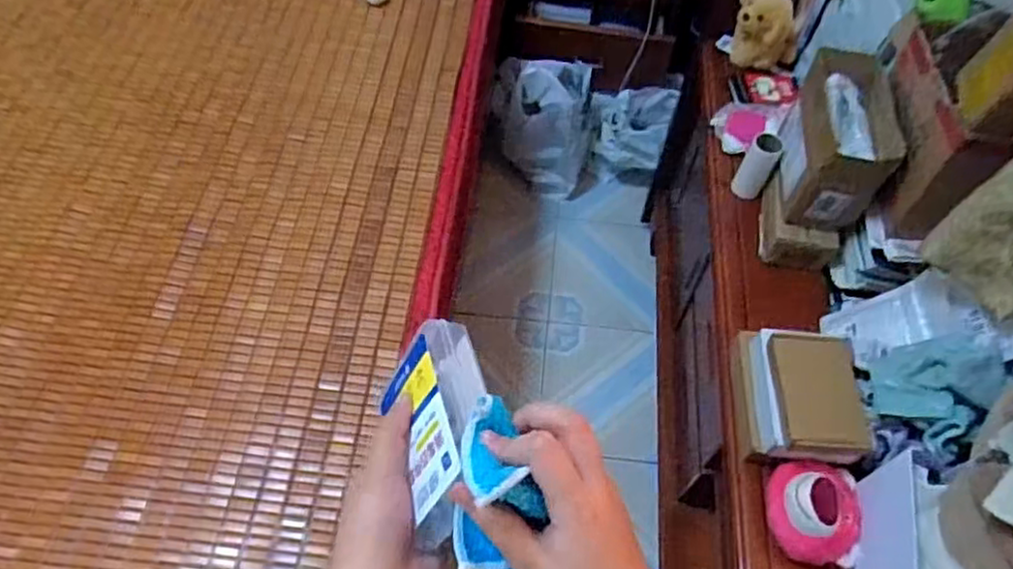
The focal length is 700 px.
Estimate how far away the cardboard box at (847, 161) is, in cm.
94.9
